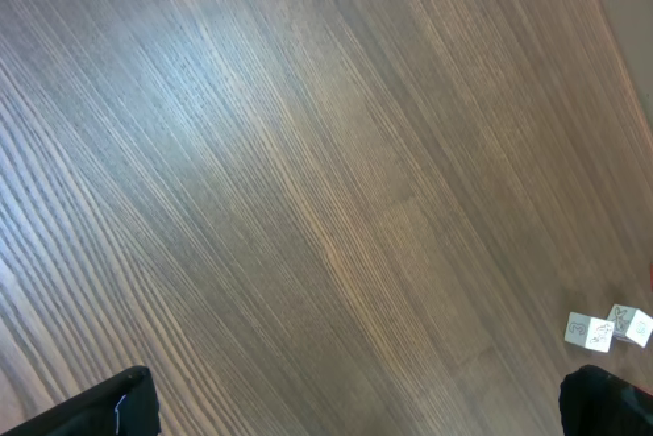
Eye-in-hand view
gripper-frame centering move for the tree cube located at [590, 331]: 21 centimeters to the right / 19 centimeters down
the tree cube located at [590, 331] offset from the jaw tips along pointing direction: 26 centimeters
